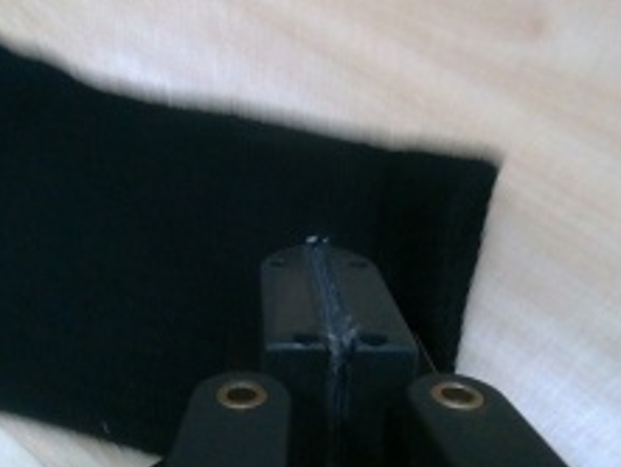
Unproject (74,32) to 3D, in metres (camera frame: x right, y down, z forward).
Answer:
(-0.058, -0.049, 0.147)

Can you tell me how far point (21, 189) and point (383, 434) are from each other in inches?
3.03

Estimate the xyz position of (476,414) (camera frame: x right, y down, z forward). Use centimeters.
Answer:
(1.9, 2.1, 7.0)

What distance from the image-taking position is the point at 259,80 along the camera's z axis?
14.5 cm

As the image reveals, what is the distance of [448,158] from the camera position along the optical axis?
13.5cm

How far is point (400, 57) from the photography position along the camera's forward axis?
0.151 metres

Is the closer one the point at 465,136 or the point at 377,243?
the point at 377,243

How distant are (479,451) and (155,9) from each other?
13.0 cm

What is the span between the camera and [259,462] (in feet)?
0.196

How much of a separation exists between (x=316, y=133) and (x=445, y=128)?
3.1 cm

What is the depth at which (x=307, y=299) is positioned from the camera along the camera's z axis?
88mm

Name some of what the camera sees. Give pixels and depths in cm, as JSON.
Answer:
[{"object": "sock", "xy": [7, 260], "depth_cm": 9.8}]

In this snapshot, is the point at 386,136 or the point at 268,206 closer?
the point at 268,206

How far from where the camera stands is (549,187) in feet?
0.455

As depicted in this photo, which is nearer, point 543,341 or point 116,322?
point 116,322

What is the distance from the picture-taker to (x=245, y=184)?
11.2 cm

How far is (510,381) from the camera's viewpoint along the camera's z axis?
11.9 centimetres

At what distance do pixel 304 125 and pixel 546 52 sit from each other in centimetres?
6.3
